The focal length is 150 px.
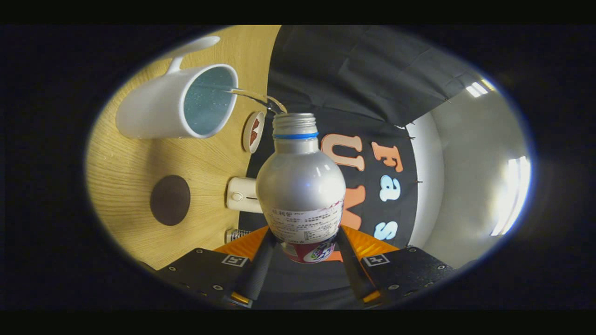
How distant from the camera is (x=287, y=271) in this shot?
0.71m

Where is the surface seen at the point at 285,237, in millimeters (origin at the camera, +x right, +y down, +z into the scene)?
(-14, 58, 111)

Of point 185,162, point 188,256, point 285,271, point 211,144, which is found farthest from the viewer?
point 285,271

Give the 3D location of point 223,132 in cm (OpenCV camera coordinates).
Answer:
(-20.4, -12.1, 34.3)

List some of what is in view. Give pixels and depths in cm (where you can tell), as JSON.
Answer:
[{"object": "dark brown round coaster", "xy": [169, 200]}, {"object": "silver bottle", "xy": [300, 186], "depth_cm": 8.8}, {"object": "wooden table", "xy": [135, 158]}, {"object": "small ribbed metal cap", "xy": [236, 235]}, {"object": "white mug", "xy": [179, 102]}, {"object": "thin clear stream", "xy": [253, 96]}]

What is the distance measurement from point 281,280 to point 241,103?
3.381 feet

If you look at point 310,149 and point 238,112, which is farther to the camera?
point 238,112

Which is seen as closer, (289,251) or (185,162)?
(289,251)

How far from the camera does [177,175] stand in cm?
18.1

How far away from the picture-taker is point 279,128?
90mm

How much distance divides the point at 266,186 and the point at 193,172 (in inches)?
9.07

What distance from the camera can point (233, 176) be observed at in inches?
20.42

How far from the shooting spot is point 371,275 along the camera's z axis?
0.189 ft

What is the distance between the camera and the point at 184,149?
0.623ft

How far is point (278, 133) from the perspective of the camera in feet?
0.30

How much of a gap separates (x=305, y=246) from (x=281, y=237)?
0.84 inches

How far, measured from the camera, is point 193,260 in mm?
61

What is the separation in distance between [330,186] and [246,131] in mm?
503
